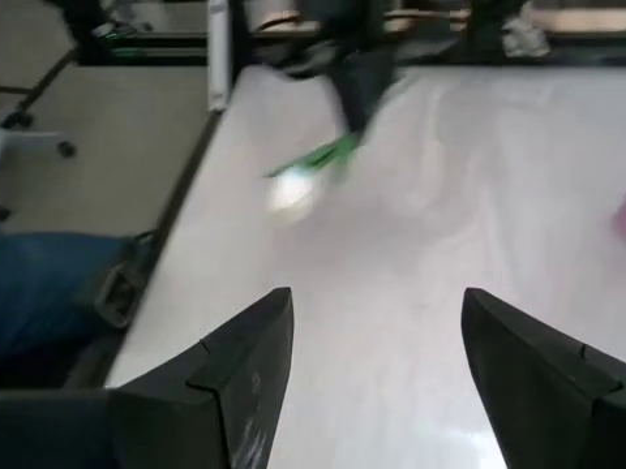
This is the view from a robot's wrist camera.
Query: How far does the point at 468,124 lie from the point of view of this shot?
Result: 20.4 inches.
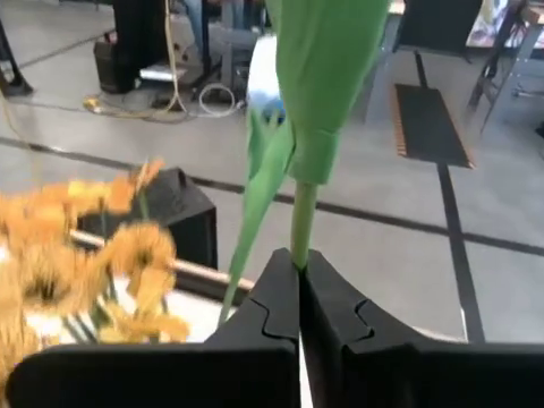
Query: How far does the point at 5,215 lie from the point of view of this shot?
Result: 6.4 inches.
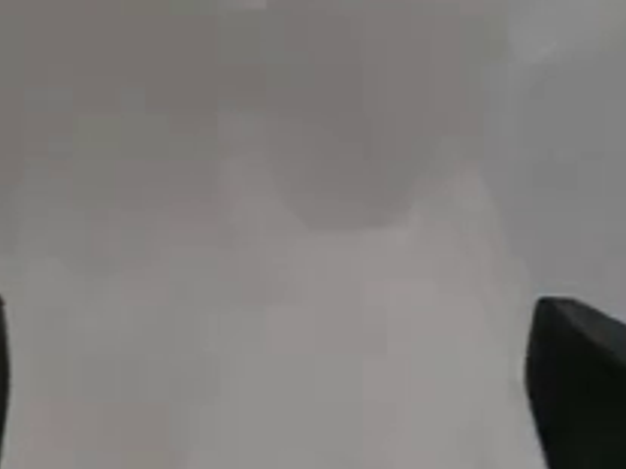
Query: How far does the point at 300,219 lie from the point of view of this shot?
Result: 5.1 inches.
